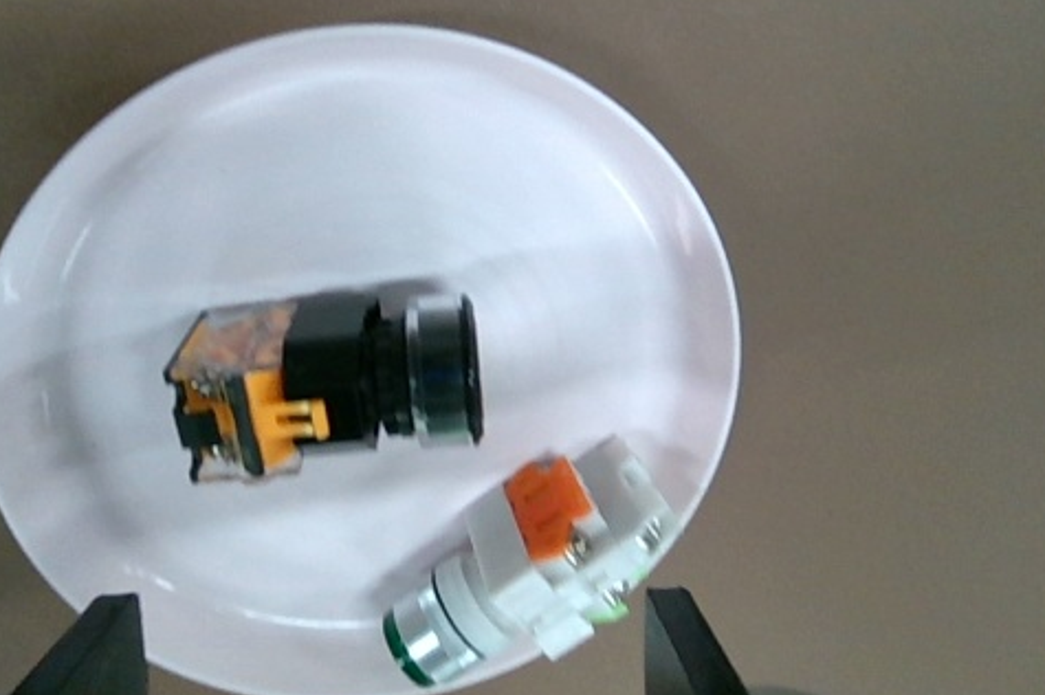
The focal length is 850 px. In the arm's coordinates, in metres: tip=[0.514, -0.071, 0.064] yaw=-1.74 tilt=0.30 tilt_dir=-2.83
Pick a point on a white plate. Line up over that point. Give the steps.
White plate: pixel (353, 155)
Going straight down, the gripper lands at: (368, 423)
Gap right in the picture ≈ -0.001 m
Gap up in the picture ≈ 0.074 m
Picture right, in the arm's axes = (cos(yaw), sin(yaw)) = (cos(-1.74), sin(-1.74)) = (-0.168, -0.986)
Picture up, in the arm's axes = (-sin(yaw), cos(yaw)) = (0.986, -0.168)
Move = gap right × picture right + gap up × picture up = -0.001 × (-0.168, -0.986) + 0.074 × (0.986, -0.168) = (0.073, -0.011) m
Goal = tip + move = (0.514, -0.071) + (0.073, -0.011) = (0.587, -0.082) m
Length of the move = √(0.073² + (-0.011)²) = 0.074 m
Already lined up (within 0.02 m)? 0.074 ≥ 0.02, so no
